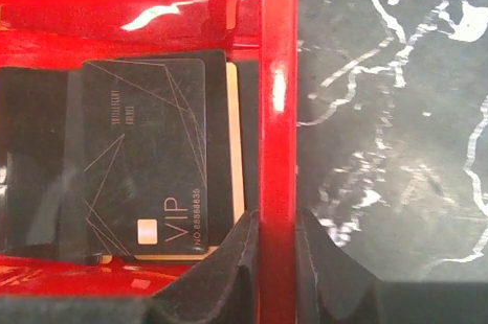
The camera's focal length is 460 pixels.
What depth does the camera see the dark credit card seen at (143, 93) at?
1. 176 mm
2. 103 mm
1
Actual length of the dark credit card seen at (143, 93), please.
1. 76 mm
2. 51 mm
1
